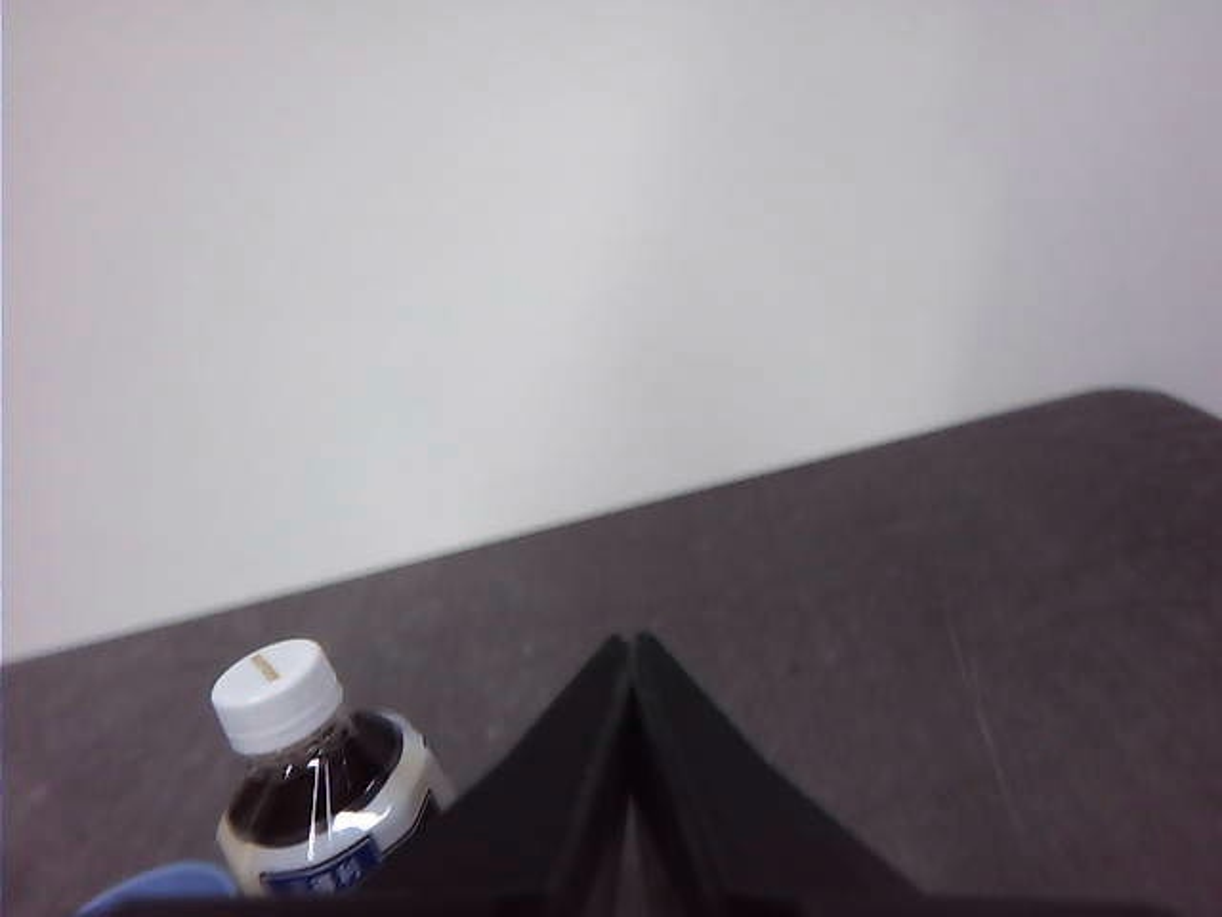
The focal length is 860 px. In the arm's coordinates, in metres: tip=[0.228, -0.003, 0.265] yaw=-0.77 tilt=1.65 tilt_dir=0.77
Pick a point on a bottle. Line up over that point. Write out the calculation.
Bottle: pixel (340, 784)
Where the gripper would land: below the image
Error right in the image ≈ -0.105 m
Error up in the image ≈ 0.096 m
Image right, in the arm's axes = (cos(yaw), sin(yaw)) = (cos(-0.77), sin(-0.77)) = (0.718, -0.696)
Image up, in the arm's axes = (-sin(yaw), cos(yaw)) = (0.696, 0.718)
Move = error right × image right + error up × image up = -0.105 × (0.718, -0.696) + 0.096 × (0.696, 0.718) = (-0.009, 0.142) m
Target = tip + move = (0.228, -0.003) + (-0.009, 0.142) = (0.219, 0.139) m
Distance to move = √((-0.009)² + 0.142²) = 0.142 m
Lined up before the move (within 0.02 m)? 0.142 ≥ 0.02, so no
